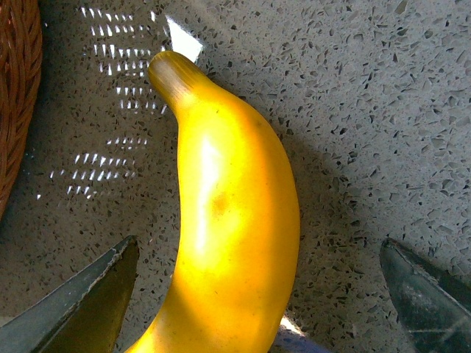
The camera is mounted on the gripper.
The gripper's remaining advance to be level with the wicker basket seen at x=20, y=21 is 3 inches.
The left/right gap between the gripper fingers and the wicker basket measures 4 inches to the left.
Seen from the camera, the banana lies at a depth of 3 inches.
